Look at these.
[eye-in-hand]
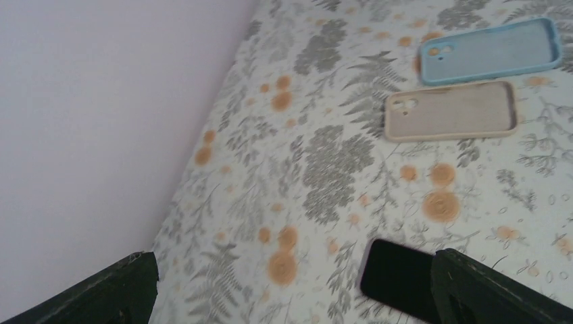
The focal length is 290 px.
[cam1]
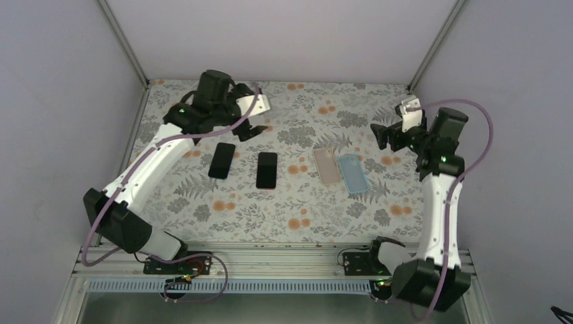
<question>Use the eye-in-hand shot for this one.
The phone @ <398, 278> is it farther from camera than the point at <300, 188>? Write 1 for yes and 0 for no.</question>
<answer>0</answer>
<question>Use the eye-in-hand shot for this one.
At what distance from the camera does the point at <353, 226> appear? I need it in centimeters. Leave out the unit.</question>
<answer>38.4</answer>
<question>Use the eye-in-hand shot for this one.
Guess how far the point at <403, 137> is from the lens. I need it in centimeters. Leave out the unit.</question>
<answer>39.7</answer>
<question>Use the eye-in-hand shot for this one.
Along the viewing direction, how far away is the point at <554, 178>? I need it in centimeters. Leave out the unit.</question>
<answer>31.1</answer>
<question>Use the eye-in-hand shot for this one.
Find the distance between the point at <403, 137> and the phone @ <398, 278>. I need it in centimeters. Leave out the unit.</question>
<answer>18.2</answer>
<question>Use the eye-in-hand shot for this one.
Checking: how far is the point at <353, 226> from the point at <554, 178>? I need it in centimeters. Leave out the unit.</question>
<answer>22.4</answer>
